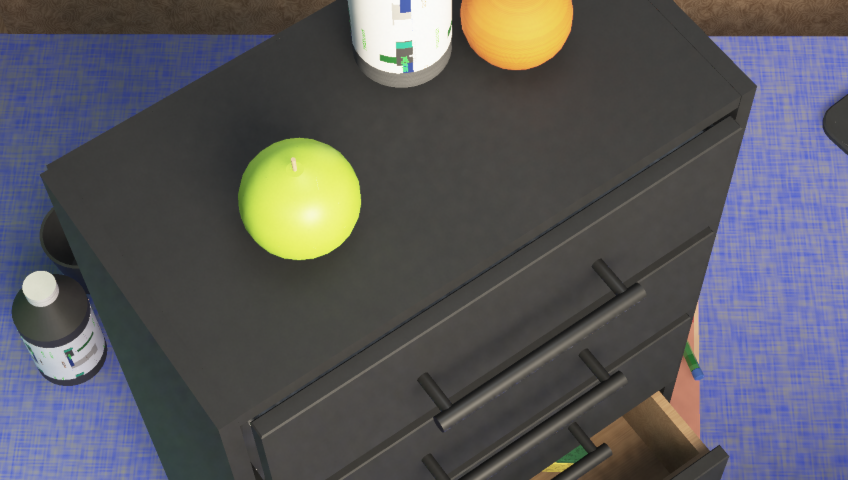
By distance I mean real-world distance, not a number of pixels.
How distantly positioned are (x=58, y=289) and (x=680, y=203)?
693 mm

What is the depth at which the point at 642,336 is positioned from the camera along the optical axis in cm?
117.2

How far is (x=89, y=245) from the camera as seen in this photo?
0.94 m

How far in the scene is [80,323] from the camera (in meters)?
1.53

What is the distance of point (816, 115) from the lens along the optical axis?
1.74m

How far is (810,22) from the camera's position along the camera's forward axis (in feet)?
6.53

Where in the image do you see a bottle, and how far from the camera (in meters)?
(59, 328), 1.516 meters

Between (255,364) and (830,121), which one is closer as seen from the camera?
(255,364)

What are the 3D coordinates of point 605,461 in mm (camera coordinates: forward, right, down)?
(1406, 153, 187)

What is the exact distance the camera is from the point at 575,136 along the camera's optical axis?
971 mm

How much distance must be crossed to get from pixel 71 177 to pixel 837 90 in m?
1.02

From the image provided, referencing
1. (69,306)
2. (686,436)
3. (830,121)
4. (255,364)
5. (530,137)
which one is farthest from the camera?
(830,121)

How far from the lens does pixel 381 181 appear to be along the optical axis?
959 millimetres

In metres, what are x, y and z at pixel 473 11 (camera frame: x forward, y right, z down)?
(0.958, 0.028, -0.131)

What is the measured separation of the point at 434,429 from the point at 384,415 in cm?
7.9

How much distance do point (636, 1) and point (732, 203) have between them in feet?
2.31

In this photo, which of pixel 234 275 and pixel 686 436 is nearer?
pixel 234 275

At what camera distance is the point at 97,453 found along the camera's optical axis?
157.0cm
